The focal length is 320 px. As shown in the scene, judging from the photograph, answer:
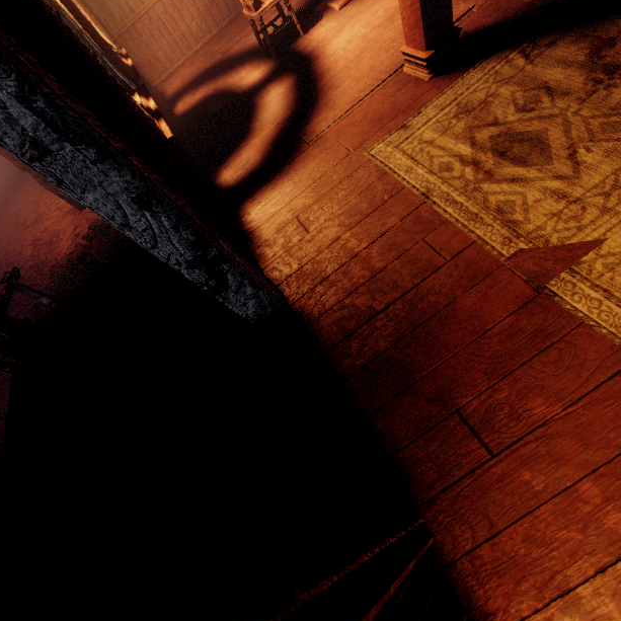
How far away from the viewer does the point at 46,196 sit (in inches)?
360

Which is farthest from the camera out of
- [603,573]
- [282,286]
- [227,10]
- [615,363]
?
[227,10]

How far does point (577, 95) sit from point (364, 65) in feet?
6.98

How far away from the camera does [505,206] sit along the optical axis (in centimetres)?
204

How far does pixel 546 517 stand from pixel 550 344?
30.8 inches

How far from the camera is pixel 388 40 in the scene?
346cm

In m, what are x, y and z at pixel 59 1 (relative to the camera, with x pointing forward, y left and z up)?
(2.71, 2.08, 2.56)

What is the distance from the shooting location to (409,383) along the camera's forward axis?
1.84 meters

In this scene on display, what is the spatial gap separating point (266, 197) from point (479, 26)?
2.46m

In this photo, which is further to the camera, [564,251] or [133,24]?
[133,24]

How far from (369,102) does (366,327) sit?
2361mm

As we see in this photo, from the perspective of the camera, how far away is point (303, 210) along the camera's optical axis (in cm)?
286

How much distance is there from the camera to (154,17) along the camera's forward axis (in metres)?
5.46

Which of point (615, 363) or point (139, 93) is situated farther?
point (139, 93)

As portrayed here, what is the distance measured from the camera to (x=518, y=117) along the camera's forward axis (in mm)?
2288

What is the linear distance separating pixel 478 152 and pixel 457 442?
1.96m

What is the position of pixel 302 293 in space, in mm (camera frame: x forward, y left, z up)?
(2460, 59, 130)

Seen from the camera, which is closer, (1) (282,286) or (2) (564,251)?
(2) (564,251)

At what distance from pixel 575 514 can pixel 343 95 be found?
3.73 meters

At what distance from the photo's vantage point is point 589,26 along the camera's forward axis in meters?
2.35

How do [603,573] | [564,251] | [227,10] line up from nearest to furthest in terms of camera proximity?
[603,573] < [564,251] < [227,10]

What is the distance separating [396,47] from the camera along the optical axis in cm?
334

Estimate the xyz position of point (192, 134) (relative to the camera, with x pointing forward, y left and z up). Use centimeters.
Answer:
(449, 162, 243)
